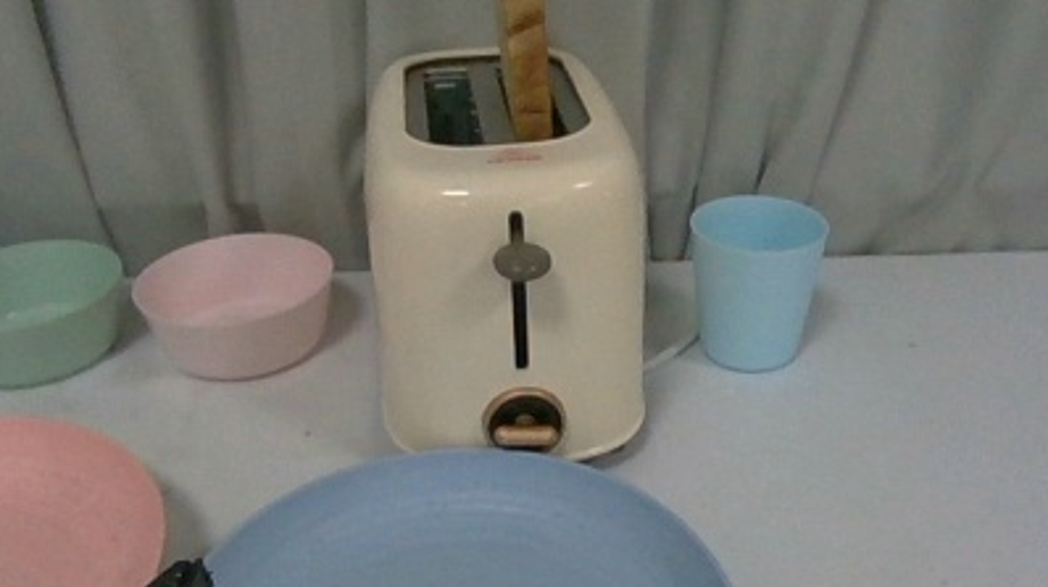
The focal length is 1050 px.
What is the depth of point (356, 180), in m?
0.690
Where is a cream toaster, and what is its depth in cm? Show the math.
Pixel: (504, 240)
Opposite edges: (369, 252), (643, 252)
Size in the image = 643 - 369 = 274 px
Real size ≈ 12.8 cm
Distance from the camera = focal length × real size / size in the image = 1050 × 12.8 / 274 = 49.1 cm
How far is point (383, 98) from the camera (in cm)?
56.5
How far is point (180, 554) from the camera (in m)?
0.496
